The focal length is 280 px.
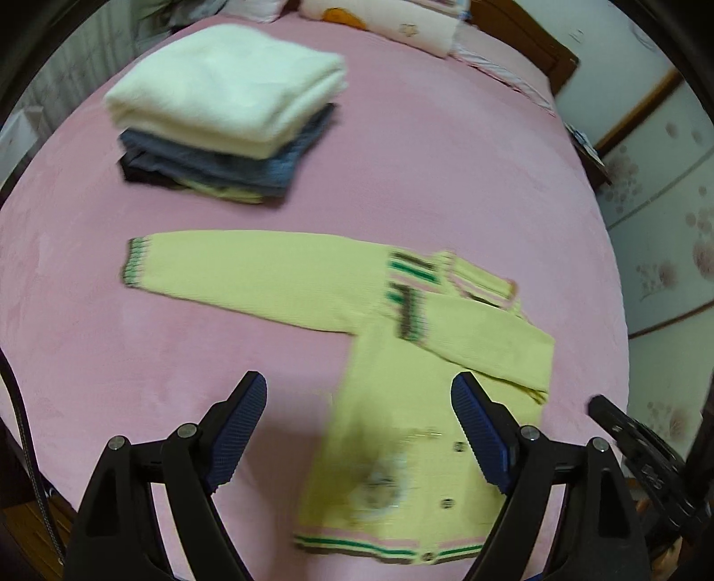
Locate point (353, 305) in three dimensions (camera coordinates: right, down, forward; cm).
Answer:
(-0.4, 0.1, 31.1)

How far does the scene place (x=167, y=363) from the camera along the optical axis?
239 millimetres

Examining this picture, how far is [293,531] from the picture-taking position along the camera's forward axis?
0.683 ft

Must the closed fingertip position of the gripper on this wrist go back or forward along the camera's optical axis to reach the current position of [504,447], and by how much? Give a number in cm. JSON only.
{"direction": "back", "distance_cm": 6.5}

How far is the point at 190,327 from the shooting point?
0.849ft

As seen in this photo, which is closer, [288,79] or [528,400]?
[288,79]

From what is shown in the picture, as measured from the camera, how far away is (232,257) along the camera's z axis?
0.29 metres

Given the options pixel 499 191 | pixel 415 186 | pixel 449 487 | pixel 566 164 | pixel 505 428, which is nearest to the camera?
pixel 505 428

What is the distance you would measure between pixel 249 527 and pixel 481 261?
0.47m

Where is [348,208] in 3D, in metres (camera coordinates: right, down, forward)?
(-0.011, -0.132, 0.363)

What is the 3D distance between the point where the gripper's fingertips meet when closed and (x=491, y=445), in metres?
0.07

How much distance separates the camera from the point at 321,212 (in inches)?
13.81

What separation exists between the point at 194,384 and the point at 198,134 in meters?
0.27

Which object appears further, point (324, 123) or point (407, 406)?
point (324, 123)

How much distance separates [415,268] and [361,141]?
255mm

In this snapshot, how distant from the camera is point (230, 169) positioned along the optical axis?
28.0 cm

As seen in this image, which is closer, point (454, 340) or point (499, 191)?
point (454, 340)

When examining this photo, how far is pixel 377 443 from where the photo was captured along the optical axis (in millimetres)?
262

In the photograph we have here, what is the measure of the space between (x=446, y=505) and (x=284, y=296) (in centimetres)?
31.1

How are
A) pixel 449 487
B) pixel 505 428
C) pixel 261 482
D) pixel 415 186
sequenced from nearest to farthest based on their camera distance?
pixel 505 428 < pixel 261 482 < pixel 449 487 < pixel 415 186

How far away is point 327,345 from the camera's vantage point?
29.0cm

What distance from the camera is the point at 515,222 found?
459 mm

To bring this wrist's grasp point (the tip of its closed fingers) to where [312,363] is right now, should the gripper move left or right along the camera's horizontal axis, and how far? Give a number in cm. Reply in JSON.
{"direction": "left", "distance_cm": 4.6}

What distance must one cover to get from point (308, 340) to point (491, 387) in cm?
24.9

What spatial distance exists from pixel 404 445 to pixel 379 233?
26.4cm

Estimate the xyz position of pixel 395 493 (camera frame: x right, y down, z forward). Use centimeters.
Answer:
(4.1, 20.3, 24.4)

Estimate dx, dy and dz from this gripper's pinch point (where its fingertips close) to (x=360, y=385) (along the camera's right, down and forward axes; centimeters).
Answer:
(0.4, 5.0, 15.0)
